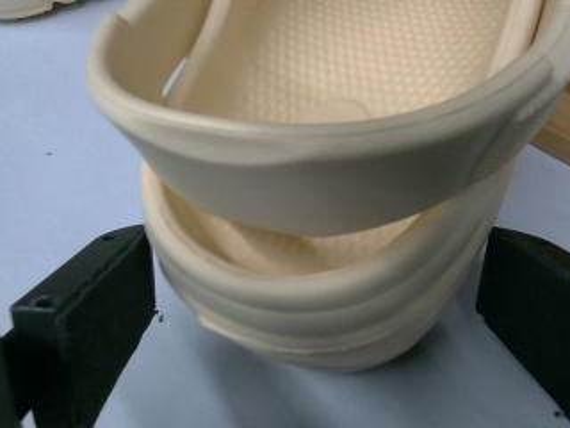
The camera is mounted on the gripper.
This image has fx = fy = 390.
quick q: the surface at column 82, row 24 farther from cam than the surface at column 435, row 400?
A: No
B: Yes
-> B: Yes
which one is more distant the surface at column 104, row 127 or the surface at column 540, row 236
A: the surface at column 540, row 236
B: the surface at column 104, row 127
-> B: the surface at column 104, row 127
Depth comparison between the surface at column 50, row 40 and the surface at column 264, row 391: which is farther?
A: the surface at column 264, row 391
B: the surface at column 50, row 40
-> B: the surface at column 50, row 40
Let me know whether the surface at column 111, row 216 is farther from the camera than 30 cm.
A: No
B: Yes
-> A: No
